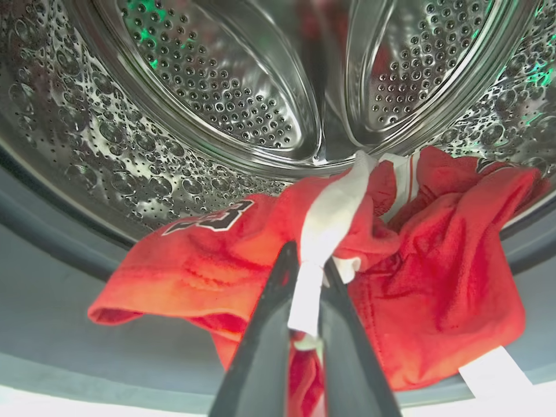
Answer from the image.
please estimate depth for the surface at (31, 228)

Maybe 0.143 m.

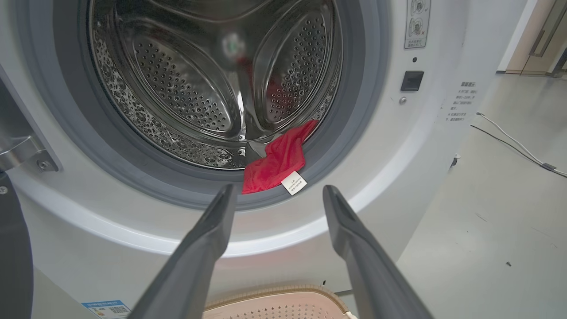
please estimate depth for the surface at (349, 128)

Maybe 0.261 m.

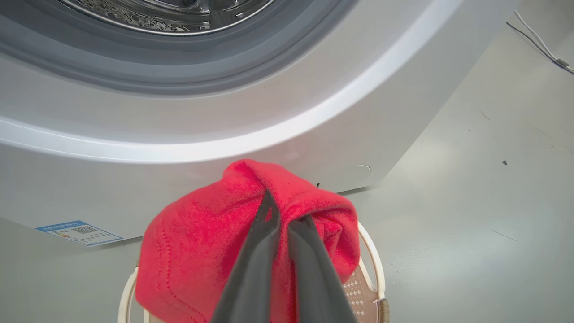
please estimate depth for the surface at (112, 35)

Maybe 0.172 m.

